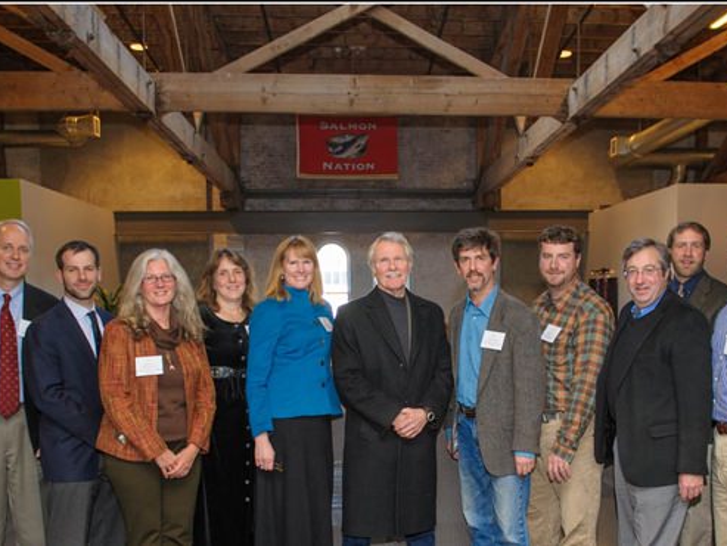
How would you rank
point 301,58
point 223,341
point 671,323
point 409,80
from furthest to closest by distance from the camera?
point 301,58, point 409,80, point 223,341, point 671,323

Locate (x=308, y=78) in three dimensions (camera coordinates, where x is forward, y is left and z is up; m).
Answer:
(5.97, 0.47, 1.67)

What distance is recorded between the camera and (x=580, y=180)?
37.3 ft

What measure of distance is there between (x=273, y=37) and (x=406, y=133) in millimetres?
2965

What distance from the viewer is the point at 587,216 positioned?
10.7 m

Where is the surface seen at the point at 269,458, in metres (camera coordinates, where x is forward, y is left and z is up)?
(2.91, 0.40, -0.78)

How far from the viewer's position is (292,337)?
2979 millimetres

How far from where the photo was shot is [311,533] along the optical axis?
2.95m

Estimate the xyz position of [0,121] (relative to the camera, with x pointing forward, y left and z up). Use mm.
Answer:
(10728, 5632, 2346)

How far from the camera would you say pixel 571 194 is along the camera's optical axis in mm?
11358

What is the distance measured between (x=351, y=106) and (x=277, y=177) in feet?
17.5

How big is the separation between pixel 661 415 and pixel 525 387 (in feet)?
1.71

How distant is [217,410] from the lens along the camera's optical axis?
3.21m

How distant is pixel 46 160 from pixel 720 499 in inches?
432

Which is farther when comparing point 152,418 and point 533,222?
point 533,222

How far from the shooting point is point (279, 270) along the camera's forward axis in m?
3.04

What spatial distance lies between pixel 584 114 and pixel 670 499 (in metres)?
3.83

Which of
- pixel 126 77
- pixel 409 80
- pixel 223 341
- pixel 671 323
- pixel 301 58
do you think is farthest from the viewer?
pixel 301 58

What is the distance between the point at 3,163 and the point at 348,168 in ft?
18.6

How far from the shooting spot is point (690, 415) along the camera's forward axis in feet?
8.75

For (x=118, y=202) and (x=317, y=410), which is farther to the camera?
(x=118, y=202)

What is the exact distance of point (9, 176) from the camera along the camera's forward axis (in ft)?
36.6

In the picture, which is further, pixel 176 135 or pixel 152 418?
pixel 176 135
